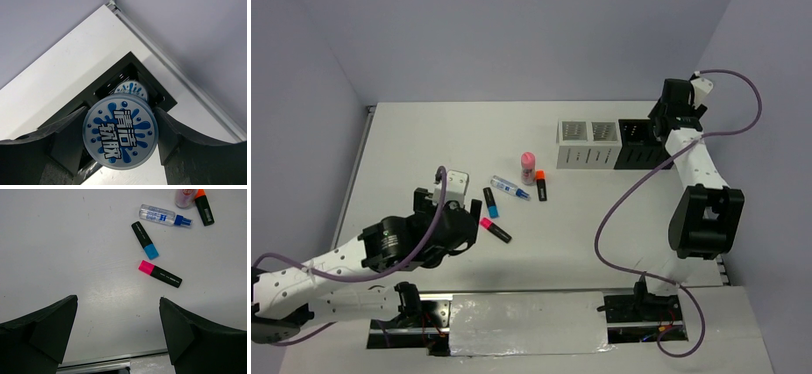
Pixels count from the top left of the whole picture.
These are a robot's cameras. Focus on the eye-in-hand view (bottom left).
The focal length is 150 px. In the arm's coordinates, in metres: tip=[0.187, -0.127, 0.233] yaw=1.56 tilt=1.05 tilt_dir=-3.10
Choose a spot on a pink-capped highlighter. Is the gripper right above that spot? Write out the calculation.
Pink-capped highlighter: at (160, 273)
Spot straight below the gripper: (130, 305)
Offset right in the picture ≈ 0.072 m
Offset up in the picture ≈ 0.074 m
Picture right, in the arm's axes = (cos(yaw), sin(yaw)) = (cos(1.56), sin(1.56)) = (0.011, 1.000)
Picture up, in the arm's axes = (-sin(yaw), cos(yaw)) = (-1.000, 0.011)
Move = offset right × picture right + offset up × picture up = 0.072 × (0.011, 1.000) + 0.074 × (-1.000, 0.011) = (-0.073, 0.073) m
Target = tip + move = (0.187, -0.127) + (-0.073, 0.073) = (0.114, -0.054) m
Length of the move = √((-0.073)² + 0.073²) = 0.103 m
Lined up (within 0.02 m)? 0.103 ≥ 0.02, so no
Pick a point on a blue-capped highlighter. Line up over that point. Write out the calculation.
Blue-capped highlighter: at (145, 240)
Spot straight below the gripper: (130, 305)
Offset right in the picture ≈ 0.038 m
Offset up in the picture ≈ 0.157 m
Picture right, in the arm's axes = (cos(yaw), sin(yaw)) = (cos(1.56), sin(1.56)) = (0.011, 1.000)
Picture up, in the arm's axes = (-sin(yaw), cos(yaw)) = (-1.000, 0.011)
Move = offset right × picture right + offset up × picture up = 0.038 × (0.011, 1.000) + 0.157 × (-1.000, 0.011) = (-0.157, 0.040) m
Target = tip + move = (0.187, -0.127) + (-0.157, 0.040) = (0.030, -0.087) m
Length of the move = √((-0.157)² + 0.040²) = 0.162 m
Lined up already (within 0.02 m)? 0.162 ≥ 0.02, so no
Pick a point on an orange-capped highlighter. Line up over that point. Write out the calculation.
Orange-capped highlighter: at (204, 206)
Spot straight below the gripper: (130, 305)
Offset right in the picture ≈ 0.181 m
Offset up in the picture ≈ 0.238 m
Picture right, in the arm's axes = (cos(yaw), sin(yaw)) = (cos(1.56), sin(1.56)) = (0.011, 1.000)
Picture up, in the arm's axes = (-sin(yaw), cos(yaw)) = (-1.000, 0.011)
Move = offset right × picture right + offset up × picture up = 0.181 × (0.011, 1.000) + 0.238 × (-1.000, 0.011) = (-0.236, 0.184) m
Target = tip + move = (0.187, -0.127) + (-0.236, 0.184) = (-0.049, 0.057) m
Length of the move = √((-0.236)² + 0.184²) = 0.299 m
Lined up already (within 0.02 m)? 0.299 ≥ 0.02, so no
